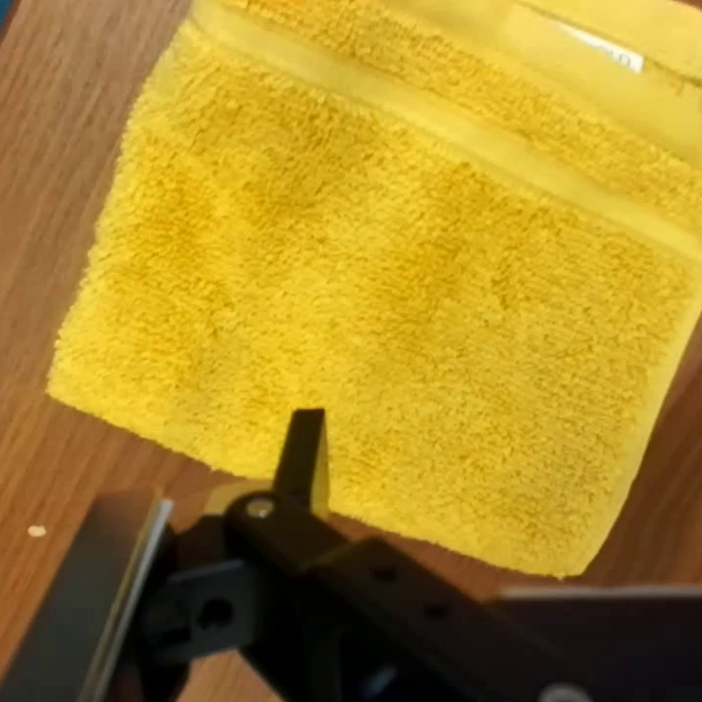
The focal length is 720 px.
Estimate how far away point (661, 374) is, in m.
0.239
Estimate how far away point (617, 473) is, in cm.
24.7
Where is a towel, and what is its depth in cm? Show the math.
Pixel: (401, 283)
Edge pixels: (126, 120), (695, 324)
Span in pixels = √((695 - 126)² + (324 - 120)²) = 604 px
True span ≈ 18.9 cm
Depth = focal length · true span / span in pixels = 720 · 18.9 / 604 = 22.5 cm
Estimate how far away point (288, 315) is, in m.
0.227
